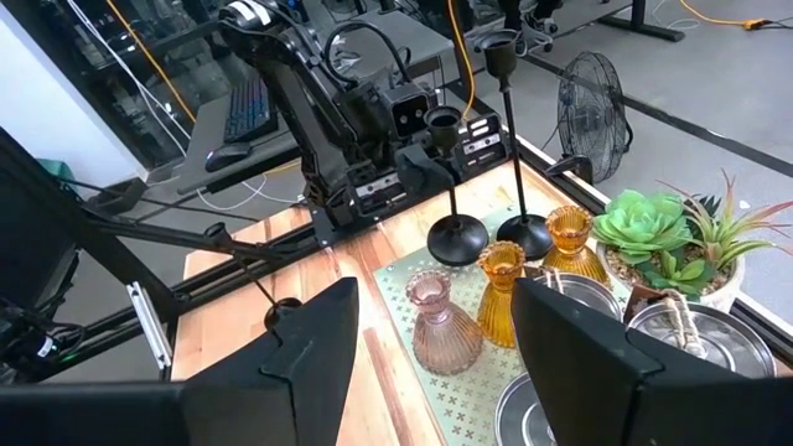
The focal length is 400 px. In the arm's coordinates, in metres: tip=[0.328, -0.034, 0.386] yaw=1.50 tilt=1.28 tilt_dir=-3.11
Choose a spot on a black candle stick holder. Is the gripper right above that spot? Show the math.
Black candle stick holder: pixel (459, 240)
Where the gripper would land: below the picture
Error right in the picture ≈ -0.018 m
Error up in the picture ≈ 0.267 m
Picture right, in the arm's axes = (cos(yaw), sin(yaw)) = (cos(1.50), sin(1.50)) = (0.071, 0.997)
Picture up, in the arm's axes = (-sin(yaw), cos(yaw)) = (-0.997, 0.071)
Move = error right × picture right + error up × picture up = -0.018 × (0.071, 0.997) + 0.267 × (-0.997, 0.071) = (-0.267, 0.001) m
Goal = tip + move = (0.328, -0.034) + (-0.267, 0.001) = (0.061, -0.033) m
Length of the move = √((-0.267)² + 0.001²) = 0.267 m
Lined up (within 0.02 m)? 0.267 ≥ 0.02, so no
